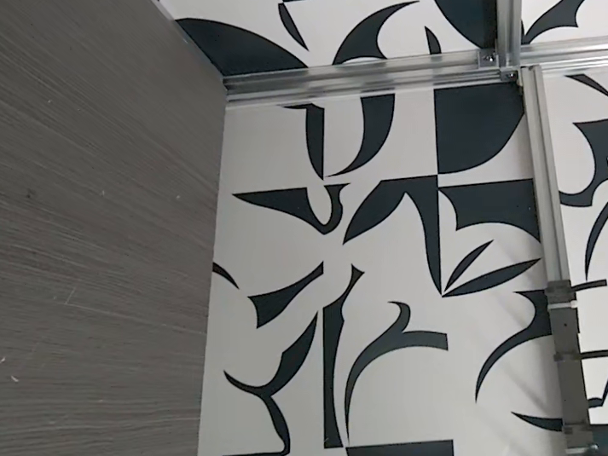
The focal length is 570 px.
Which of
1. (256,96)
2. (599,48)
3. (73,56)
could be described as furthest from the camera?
(256,96)

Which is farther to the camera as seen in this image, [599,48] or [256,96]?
[256,96]

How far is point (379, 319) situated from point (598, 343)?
11.30 inches

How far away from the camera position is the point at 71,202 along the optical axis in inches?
21.99

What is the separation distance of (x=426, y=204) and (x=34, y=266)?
47.2 cm

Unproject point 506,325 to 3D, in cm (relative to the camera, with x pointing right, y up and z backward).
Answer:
(26.6, -11.9, -71.7)

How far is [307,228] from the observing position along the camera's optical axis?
2.770ft

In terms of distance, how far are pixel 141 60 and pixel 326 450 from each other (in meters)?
0.490

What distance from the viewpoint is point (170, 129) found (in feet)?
2.370

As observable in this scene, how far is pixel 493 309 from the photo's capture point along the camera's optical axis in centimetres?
72.7

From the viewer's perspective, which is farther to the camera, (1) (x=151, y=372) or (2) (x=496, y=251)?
(2) (x=496, y=251)

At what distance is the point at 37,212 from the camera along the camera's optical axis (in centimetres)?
52.2

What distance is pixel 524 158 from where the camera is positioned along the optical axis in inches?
29.93

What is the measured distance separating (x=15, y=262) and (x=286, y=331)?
385 millimetres

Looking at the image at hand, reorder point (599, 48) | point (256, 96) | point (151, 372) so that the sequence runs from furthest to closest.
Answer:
point (256, 96) > point (599, 48) > point (151, 372)

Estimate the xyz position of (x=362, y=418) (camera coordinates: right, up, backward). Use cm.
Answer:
(8.3, -22.7, -75.4)

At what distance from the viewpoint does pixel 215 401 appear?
82.6 centimetres

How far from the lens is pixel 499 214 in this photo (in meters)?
0.753

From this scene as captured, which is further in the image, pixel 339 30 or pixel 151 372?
pixel 339 30

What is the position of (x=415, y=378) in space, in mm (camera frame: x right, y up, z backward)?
(150, -181, -742)

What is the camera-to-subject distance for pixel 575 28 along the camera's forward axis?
72.3cm

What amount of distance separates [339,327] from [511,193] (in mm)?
292

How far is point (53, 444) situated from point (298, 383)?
1.076 ft
